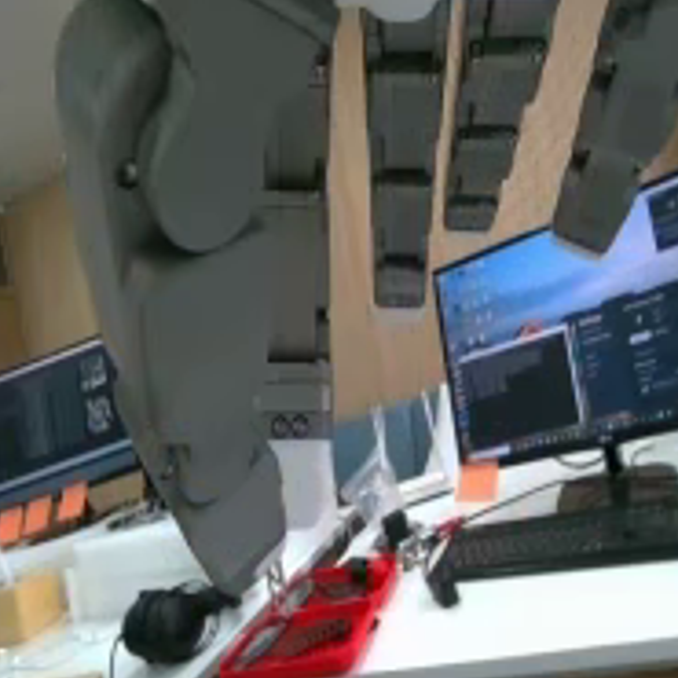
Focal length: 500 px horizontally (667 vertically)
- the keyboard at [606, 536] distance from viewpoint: 70.1 cm.
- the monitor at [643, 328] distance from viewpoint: 82.9 cm.
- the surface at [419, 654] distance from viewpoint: 62.2 cm.
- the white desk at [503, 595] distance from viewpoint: 68.6 cm.
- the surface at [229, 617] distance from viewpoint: 92.2 cm.
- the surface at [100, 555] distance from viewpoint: 116.1 cm.
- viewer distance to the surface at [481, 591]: 71.7 cm.
